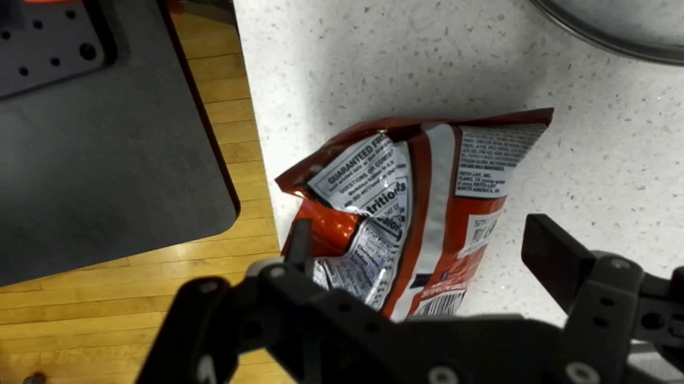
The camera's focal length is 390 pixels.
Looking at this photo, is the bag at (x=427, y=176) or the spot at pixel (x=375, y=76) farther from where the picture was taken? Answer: the spot at pixel (x=375, y=76)
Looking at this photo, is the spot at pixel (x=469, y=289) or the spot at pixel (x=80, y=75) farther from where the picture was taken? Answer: the spot at pixel (x=80, y=75)
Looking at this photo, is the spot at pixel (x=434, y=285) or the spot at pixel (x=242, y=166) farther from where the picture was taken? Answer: the spot at pixel (x=242, y=166)
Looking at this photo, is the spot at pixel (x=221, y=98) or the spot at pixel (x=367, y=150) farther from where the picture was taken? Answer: the spot at pixel (x=221, y=98)
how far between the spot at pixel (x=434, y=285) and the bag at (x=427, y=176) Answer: 5.7 cm
